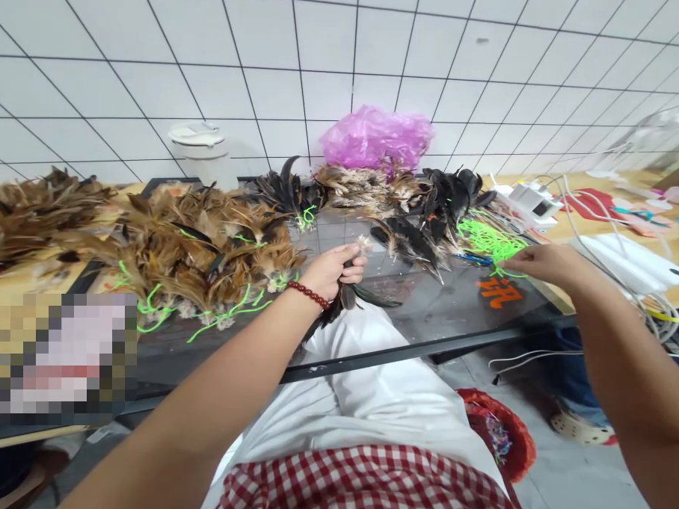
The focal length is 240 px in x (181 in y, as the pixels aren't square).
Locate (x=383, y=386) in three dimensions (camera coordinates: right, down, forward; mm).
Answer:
(70, 274, 362)

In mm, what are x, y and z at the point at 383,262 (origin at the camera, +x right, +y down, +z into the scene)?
(224, 50, 1158)

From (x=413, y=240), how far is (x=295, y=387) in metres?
0.42

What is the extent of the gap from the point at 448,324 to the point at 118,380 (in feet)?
3.76

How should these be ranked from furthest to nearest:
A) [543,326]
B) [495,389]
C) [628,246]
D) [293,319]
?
[495,389] → [628,246] → [543,326] → [293,319]

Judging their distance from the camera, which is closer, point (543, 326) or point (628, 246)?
point (543, 326)

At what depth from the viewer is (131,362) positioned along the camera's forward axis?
1.148 ft

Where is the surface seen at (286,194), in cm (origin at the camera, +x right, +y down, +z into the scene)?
(-10.7, -16.1, 49.3)

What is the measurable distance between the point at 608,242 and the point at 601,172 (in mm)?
670

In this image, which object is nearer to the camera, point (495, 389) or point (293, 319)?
point (293, 319)

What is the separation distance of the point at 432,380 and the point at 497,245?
13.53 inches

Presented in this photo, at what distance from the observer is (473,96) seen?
0.51m

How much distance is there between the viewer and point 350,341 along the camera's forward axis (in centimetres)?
43.0

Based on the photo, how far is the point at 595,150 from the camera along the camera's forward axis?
68.6 cm

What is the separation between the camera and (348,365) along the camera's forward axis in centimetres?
28.4

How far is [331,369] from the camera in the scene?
278 mm

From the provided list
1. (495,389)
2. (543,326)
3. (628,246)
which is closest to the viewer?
(543,326)

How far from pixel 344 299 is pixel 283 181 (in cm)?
34.8

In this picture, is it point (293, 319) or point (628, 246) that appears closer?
point (293, 319)

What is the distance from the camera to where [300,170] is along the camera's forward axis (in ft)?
2.05

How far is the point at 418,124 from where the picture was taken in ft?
1.72

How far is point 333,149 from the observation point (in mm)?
500

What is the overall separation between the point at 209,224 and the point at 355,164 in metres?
0.33
